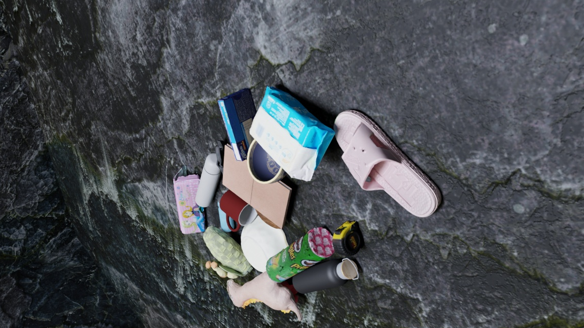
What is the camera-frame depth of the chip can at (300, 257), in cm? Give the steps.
Opposite edges: (266, 271), (332, 236)
Physical span parallel to the image plane ≈ 18.1 cm
Span in pixels = sqrt((332 - 266)^2 + (271 - 236)^2) = 75 px
Focal length ≈ 470 px
Depth = focal length * physical span / span in pixels = 470 * 18.1 / 75 = 113.4 cm
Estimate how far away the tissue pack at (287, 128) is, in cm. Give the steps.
Opposite edges: (258, 108), (320, 161)
Physical span parallel to the image plane ≈ 16.3 cm
Span in pixels = sqrt((320 - 258)^2 + (161 - 108)^2) = 82 px
Depth = focal length * physical span / span in pixels = 470 * 16.3 / 82 = 93.4 cm
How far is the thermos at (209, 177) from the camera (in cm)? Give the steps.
Opposite edges: (217, 153), (201, 207)
Physical span parallel to the image plane ≈ 16.4 cm
Span in pixels = sqrt((217 - 201)^2 + (207 - 153)^2) = 56 px
Depth = focal length * physical span / span in pixels = 470 * 16.4 / 56 = 137.6 cm
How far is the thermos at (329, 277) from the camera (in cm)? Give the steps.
Opposite edges: (292, 284), (357, 266)
Physical span parallel to the image plane ≈ 16.0 cm
Span in pixels = sqrt((357 - 292)^2 + (284 - 266)^2) = 67 px
Depth = focal length * physical span / span in pixels = 470 * 16.0 / 67 = 112.2 cm
